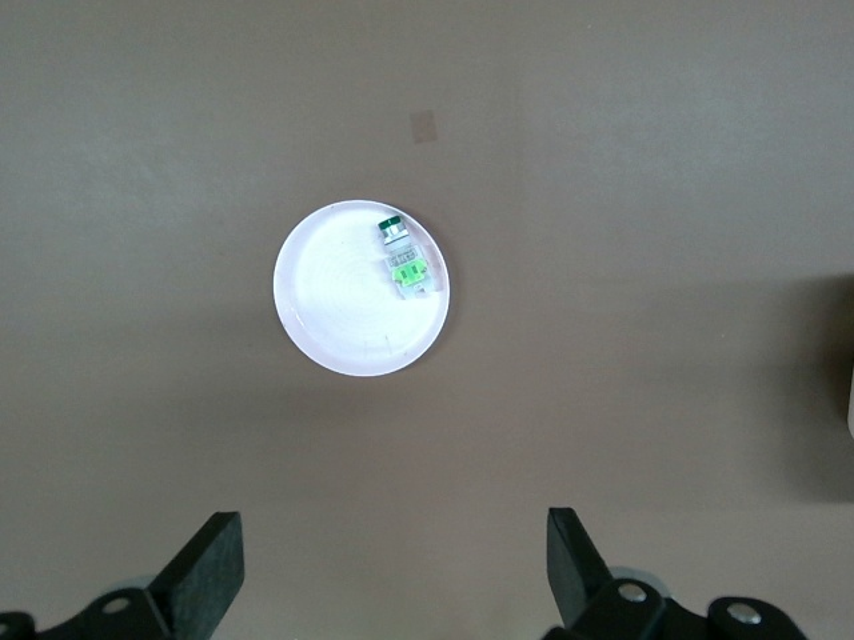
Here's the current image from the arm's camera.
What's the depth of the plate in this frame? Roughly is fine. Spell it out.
fifty-six centimetres
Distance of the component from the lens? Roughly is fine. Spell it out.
fifty-two centimetres
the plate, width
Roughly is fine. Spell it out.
nineteen centimetres
